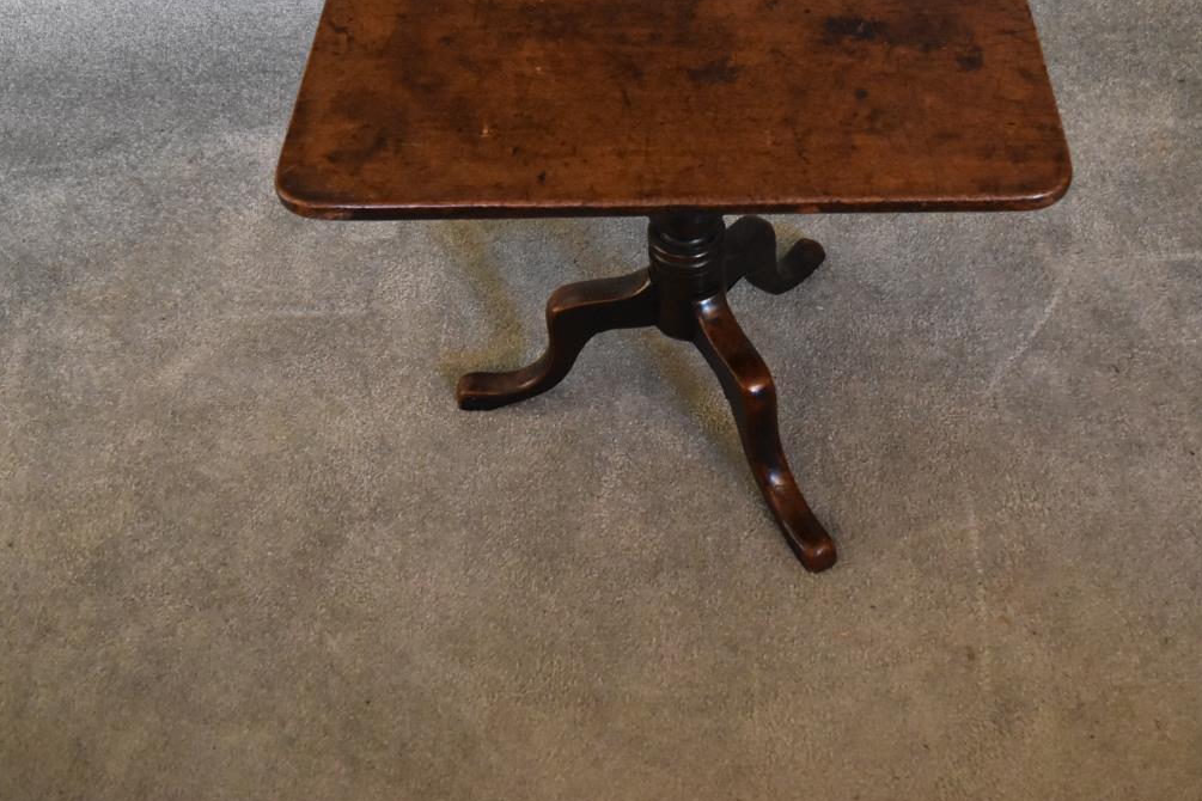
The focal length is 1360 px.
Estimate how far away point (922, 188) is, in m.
1.214
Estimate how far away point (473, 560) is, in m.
1.636
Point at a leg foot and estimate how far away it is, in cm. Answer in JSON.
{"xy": [761, 429], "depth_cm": 160.4}
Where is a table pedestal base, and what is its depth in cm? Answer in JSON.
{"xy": [695, 319], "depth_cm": 164.8}
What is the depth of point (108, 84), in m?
2.278
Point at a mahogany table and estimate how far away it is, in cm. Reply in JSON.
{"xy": [675, 84], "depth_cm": 130.7}
